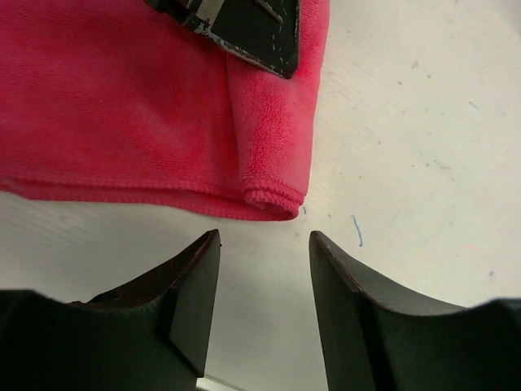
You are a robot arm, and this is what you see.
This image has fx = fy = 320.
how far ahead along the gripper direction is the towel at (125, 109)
approximately 7.1cm
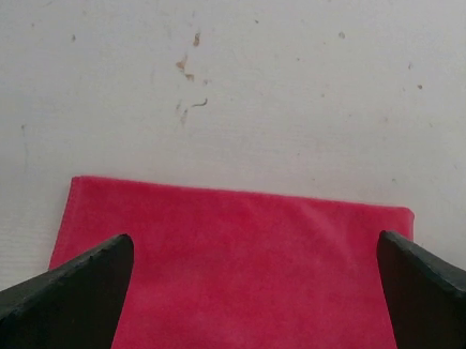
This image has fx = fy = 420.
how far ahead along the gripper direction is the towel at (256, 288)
approximately 7.4cm
